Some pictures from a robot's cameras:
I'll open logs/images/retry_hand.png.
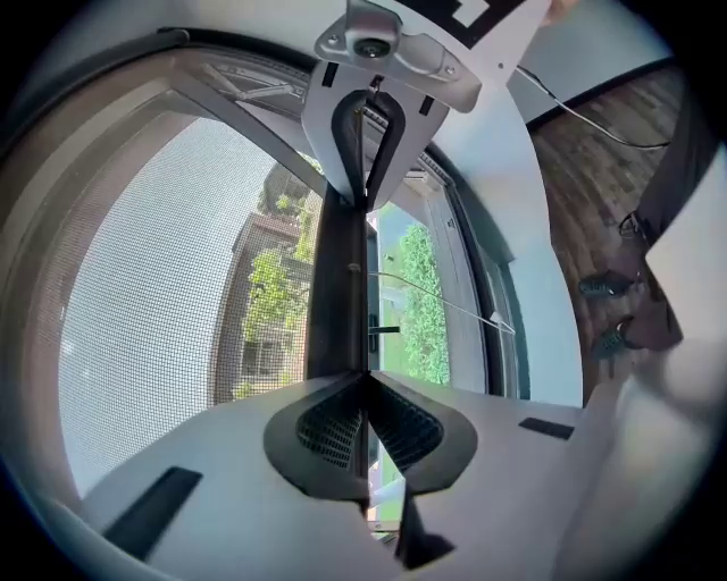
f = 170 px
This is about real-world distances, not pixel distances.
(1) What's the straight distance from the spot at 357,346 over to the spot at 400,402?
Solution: Somewhere around 4.4 cm.
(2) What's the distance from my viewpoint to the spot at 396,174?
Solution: I'd estimate 10.8 cm.
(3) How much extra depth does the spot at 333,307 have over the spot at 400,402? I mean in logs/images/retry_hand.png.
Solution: 3.6 cm, approximately.
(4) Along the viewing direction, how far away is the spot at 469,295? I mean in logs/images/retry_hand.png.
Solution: I'd estimate 37.4 cm.
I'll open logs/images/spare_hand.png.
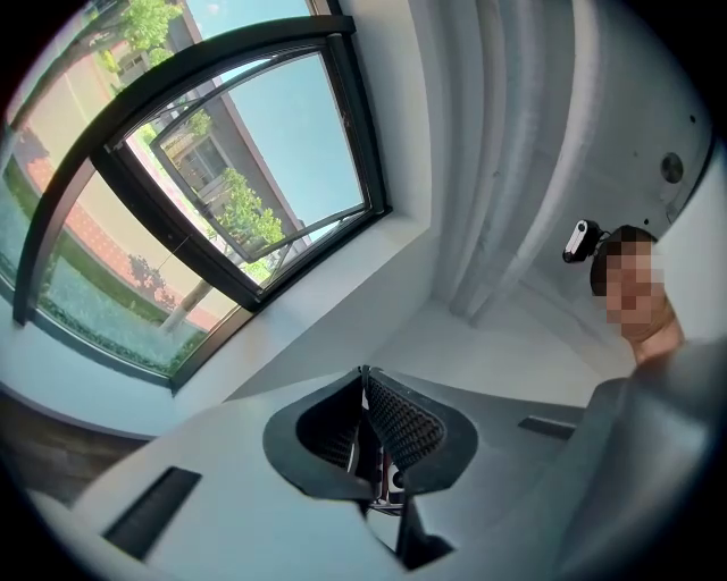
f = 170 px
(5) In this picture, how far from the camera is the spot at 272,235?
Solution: It's 74.1 cm away.
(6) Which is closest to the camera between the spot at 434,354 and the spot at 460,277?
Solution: That would be the spot at 460,277.
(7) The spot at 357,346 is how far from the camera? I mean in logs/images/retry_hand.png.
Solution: It's roughly 10.7 cm from the lens.
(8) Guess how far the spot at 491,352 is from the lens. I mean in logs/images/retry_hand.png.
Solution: Roughly 32.0 cm.
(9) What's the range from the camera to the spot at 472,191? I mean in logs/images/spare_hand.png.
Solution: 58.3 cm.
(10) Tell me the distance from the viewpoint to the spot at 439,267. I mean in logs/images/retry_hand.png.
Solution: 46.5 cm, roughly.
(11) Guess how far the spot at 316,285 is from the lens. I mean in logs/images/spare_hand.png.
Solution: It's 73.9 cm away.
